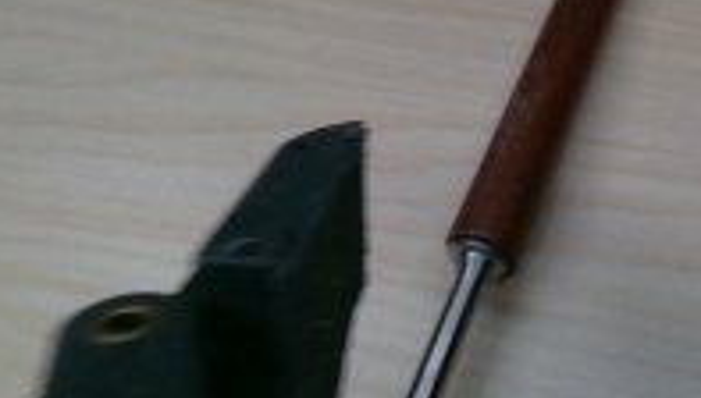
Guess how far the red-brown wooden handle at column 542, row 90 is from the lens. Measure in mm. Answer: 183 millimeters
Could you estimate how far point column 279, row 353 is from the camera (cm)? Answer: 7.5 centimeters
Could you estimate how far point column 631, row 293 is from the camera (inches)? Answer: 6.7 inches
